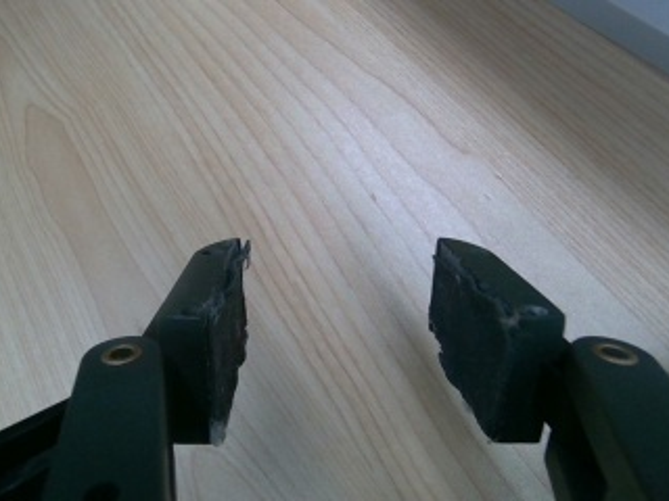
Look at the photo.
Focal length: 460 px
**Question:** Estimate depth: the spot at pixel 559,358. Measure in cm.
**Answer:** 7.3 cm from the camera.

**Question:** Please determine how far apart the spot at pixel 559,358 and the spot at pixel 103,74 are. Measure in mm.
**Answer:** approx 211 mm

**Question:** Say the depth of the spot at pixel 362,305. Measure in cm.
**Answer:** 14.7 cm, roughly.

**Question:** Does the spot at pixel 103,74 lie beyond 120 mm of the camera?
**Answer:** Yes.

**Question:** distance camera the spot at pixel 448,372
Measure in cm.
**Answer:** It's 9.6 cm away.

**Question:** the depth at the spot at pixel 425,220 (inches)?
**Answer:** It's about 6.0 in away.

